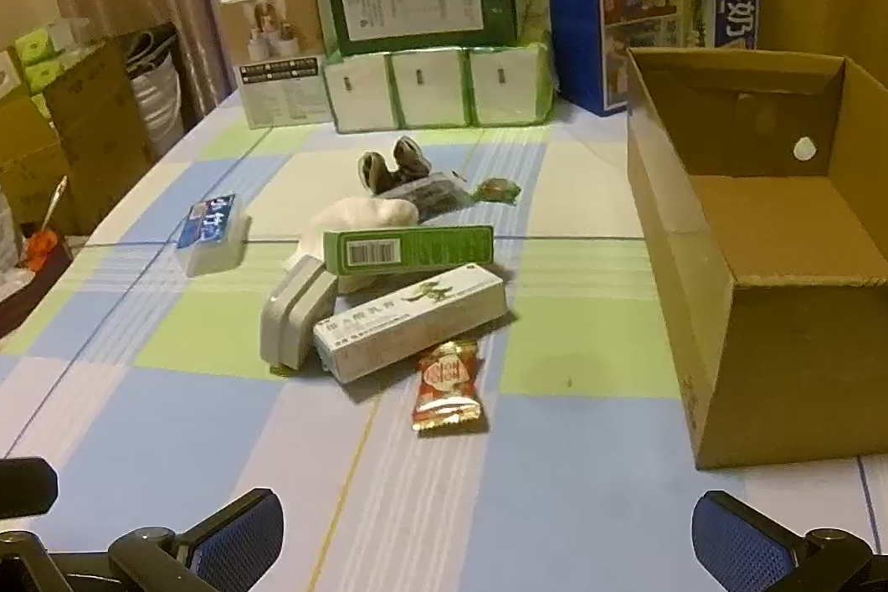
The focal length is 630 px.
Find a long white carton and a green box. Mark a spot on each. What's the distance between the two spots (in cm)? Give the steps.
Long white carton: pixel (422, 315), depth ≈ 39.6 cm
Green box: pixel (385, 251), depth ≈ 42.2 cm
Difference across the image ≈ 5.3 cm
Depth difference = 42.2 - 39.6 = 2.6 cm
Total distance = √(difference across the image² + depth difference²) = √(5.3² + 2.6²) = 5.9 cm
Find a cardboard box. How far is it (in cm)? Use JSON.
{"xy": [854, 296], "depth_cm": 24.3}
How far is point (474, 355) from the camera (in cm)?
40.7
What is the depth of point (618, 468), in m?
0.341
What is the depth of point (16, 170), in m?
1.065
